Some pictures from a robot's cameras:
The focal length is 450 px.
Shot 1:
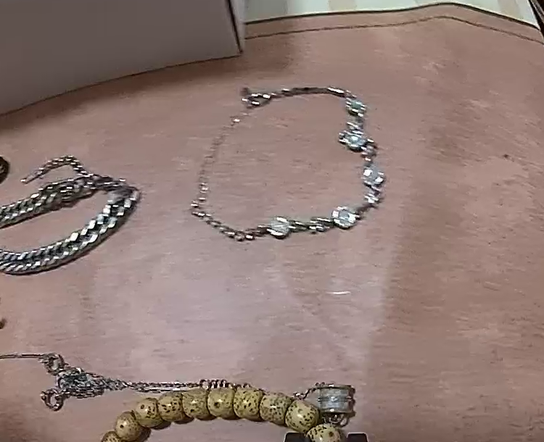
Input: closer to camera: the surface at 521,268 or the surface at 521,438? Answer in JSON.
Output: {"result": "surface at 521,438"}
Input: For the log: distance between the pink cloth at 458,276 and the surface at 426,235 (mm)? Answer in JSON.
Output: {"result_mm": 17}
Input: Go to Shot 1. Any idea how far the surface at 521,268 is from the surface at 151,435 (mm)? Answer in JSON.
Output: {"result_mm": 138}
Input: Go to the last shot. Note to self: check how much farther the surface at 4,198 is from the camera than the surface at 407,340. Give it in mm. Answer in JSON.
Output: {"result_mm": 47}
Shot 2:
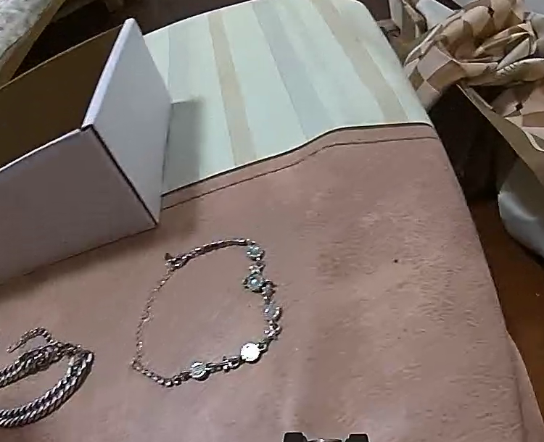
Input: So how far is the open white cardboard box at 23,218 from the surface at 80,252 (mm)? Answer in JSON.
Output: {"result_mm": 40}
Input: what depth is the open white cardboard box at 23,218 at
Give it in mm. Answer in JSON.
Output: {"result_mm": 203}
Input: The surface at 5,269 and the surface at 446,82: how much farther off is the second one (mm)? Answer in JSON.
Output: {"result_mm": 319}
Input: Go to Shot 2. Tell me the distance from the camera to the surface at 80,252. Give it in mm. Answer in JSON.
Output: {"result_mm": 230}
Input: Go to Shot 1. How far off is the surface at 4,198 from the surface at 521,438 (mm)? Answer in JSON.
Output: {"result_mm": 227}
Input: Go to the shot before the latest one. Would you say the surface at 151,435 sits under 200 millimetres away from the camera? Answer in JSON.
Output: {"result": true}
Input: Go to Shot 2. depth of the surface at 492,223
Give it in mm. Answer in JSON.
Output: {"result_mm": 686}
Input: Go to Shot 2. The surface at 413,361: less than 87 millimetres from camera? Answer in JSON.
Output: {"result": false}
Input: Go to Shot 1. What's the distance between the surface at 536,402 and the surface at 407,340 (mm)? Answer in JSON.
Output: {"result_mm": 50}
